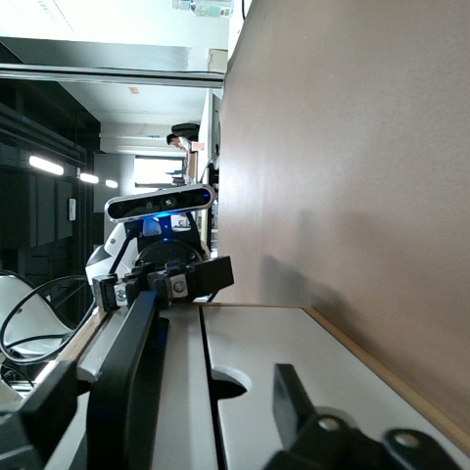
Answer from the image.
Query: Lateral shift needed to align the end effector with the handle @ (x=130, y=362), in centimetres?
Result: left by 1.7 cm
